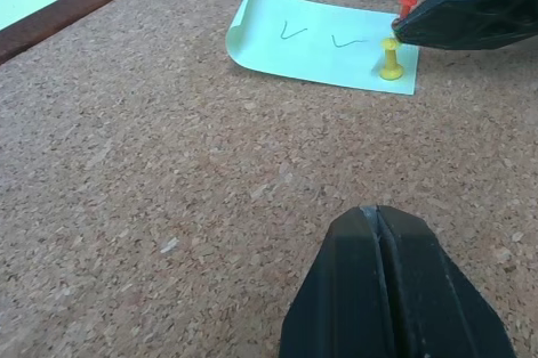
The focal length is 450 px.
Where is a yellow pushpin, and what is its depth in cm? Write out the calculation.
Location: (392, 70)
Edge pixels: (391, 38), (391, 79)
Apparent size = 79 - 38 = 41 px
Real size ~ 1.4 cm
Depth = focal length * real size / apparent size = 450 * 1.4 / 41 = 15.4 cm
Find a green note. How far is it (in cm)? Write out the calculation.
Location: (284, 35)
Edge pixels: (238, 9), (415, 77)
Apparent size = sqrt((415 - 238)**2 + (77 - 9)**2) = 190 px
Real size ~ 6.9 cm
Depth = focal length * real size / apparent size = 450 * 6.9 / 190 = 16.3 cm
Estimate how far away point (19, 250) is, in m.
0.11
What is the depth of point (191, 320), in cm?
9.4
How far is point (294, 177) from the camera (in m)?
0.12
